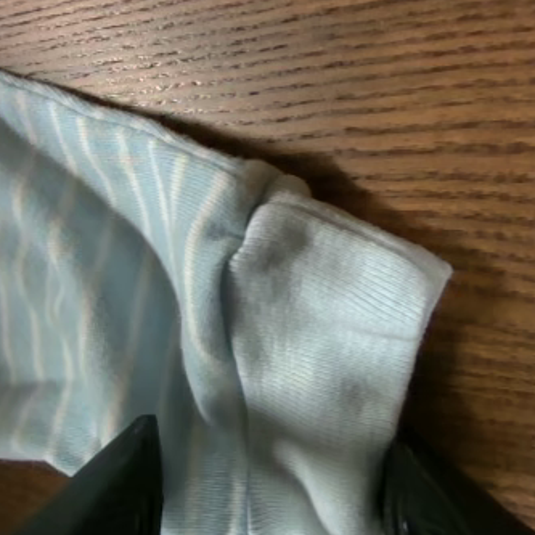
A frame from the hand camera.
Tell the distance of the fingers tips to the garment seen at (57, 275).

Roughly 0.060 metres

